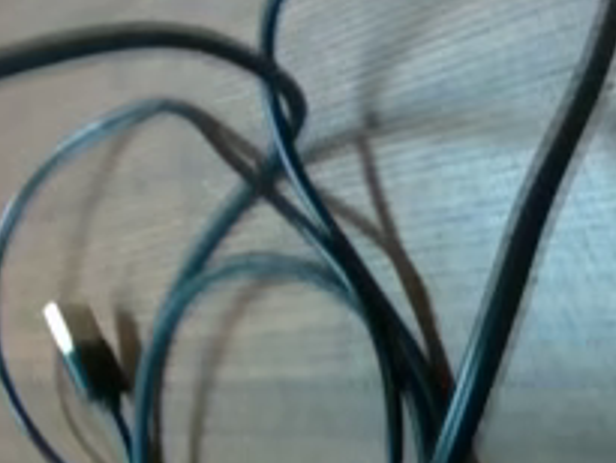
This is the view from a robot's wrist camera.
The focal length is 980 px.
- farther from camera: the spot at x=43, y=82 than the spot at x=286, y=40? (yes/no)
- Yes
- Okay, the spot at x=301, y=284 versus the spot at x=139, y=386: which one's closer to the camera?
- The spot at x=301, y=284
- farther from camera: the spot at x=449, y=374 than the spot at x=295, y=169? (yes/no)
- No
